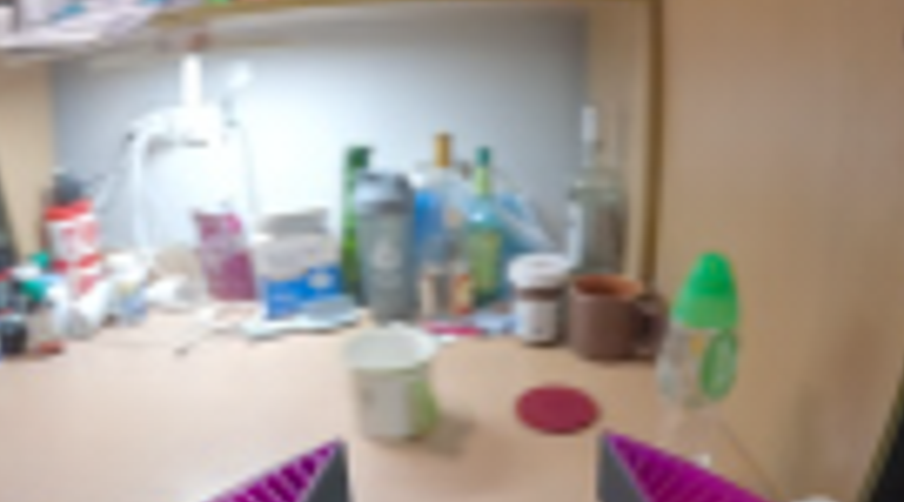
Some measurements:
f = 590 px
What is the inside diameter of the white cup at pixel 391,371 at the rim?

9.1 cm

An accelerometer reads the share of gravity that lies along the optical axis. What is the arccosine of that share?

72 deg

